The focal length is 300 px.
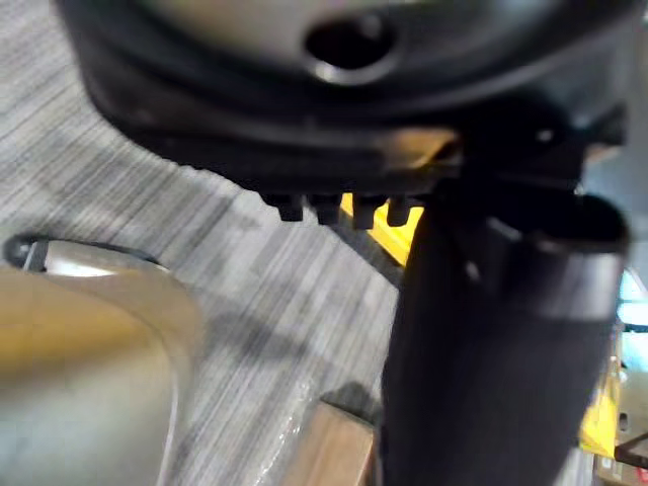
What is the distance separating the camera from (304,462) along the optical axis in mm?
643

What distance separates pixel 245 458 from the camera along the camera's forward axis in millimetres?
603

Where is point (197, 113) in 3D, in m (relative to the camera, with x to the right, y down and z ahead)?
(-0.028, -0.031, 0.062)

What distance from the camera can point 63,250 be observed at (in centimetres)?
47.6

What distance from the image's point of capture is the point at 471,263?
0.154 feet

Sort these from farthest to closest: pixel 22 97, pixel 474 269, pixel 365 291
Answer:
1. pixel 365 291
2. pixel 22 97
3. pixel 474 269

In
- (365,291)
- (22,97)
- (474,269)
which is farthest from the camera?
(365,291)

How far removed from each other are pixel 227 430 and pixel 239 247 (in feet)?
1.176

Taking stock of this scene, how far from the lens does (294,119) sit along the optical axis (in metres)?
0.050

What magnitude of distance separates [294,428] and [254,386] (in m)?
0.137

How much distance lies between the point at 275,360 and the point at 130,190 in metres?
0.428

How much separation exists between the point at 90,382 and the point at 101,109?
13.6cm

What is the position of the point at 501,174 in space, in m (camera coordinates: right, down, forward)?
(0.029, -0.015, 0.052)

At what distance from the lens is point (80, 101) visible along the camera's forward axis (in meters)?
0.509

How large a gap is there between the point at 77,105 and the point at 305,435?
765 mm

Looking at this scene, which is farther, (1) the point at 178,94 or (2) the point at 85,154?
(2) the point at 85,154

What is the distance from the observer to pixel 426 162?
2.20 inches

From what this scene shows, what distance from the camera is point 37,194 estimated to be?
0.471 m

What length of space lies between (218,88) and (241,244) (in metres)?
0.598

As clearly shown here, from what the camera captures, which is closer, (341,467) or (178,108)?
(178,108)

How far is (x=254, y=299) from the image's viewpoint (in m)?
0.638

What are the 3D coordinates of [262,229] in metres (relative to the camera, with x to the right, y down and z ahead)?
(-0.161, -0.072, 0.660)

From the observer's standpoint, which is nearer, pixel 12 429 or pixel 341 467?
pixel 12 429
